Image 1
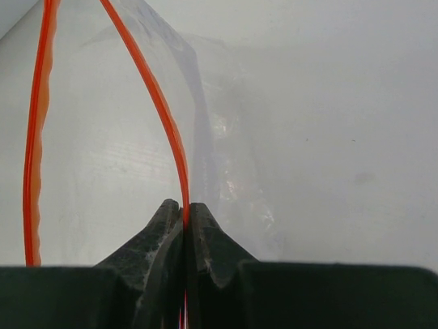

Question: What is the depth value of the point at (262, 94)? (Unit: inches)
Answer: roughly 16.2 in

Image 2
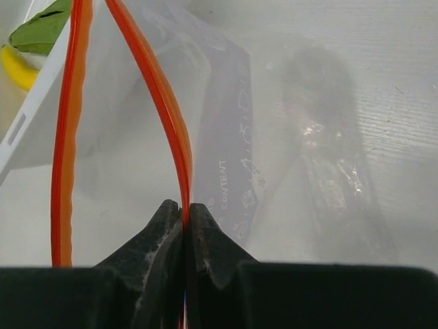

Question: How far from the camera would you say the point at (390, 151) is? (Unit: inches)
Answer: roughly 12.1 in

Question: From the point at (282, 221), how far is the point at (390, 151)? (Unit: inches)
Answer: roughly 4.6 in

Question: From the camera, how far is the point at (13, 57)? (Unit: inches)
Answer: roughly 20.1 in

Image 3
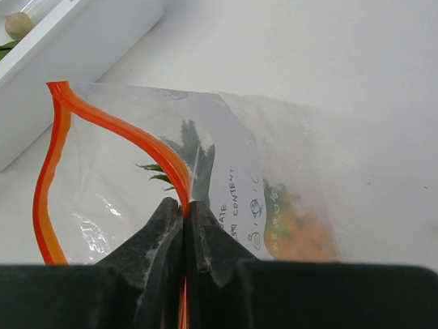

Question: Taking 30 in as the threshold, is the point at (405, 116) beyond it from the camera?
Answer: no

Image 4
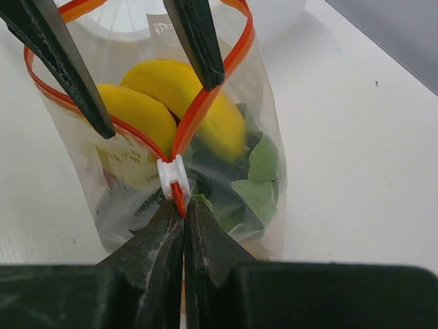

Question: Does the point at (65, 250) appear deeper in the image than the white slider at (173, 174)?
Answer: yes

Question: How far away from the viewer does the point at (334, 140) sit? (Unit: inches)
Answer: roughly 18.8 in

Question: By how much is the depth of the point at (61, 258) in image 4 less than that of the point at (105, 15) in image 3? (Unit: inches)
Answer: 3.6 in

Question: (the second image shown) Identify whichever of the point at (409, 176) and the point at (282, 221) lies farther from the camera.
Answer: the point at (282, 221)

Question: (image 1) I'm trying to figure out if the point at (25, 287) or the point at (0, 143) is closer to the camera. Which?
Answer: the point at (25, 287)

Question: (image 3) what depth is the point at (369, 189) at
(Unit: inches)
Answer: roughly 15.0 in

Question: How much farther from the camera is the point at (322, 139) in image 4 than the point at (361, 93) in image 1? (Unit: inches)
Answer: 2.6 in

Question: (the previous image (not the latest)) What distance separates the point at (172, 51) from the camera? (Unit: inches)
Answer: roughly 19.6 in

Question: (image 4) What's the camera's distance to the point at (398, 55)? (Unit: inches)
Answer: roughly 23.7 in

